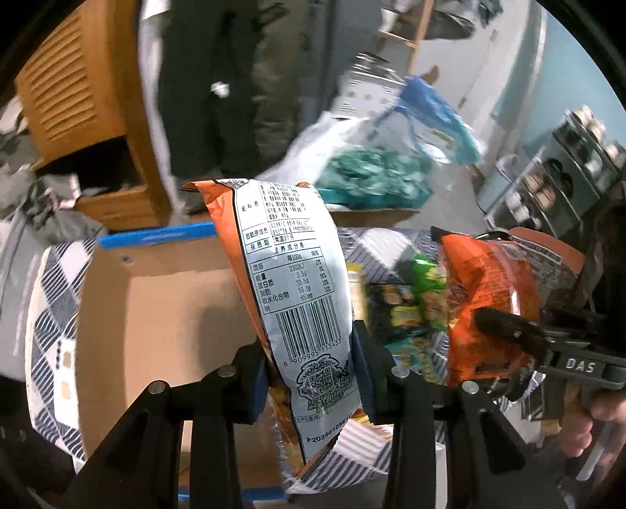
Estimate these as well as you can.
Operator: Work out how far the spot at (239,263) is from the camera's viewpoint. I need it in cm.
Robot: The depth is 9.2cm.
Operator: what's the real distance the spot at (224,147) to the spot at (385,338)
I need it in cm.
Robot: Straight line: 49.3cm.
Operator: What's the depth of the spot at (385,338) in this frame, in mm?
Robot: I'd estimate 326mm.
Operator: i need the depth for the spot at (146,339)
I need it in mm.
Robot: Somewhere near 280mm.
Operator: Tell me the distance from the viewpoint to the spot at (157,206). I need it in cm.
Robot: It's 67.4cm away.
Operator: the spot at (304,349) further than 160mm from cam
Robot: no
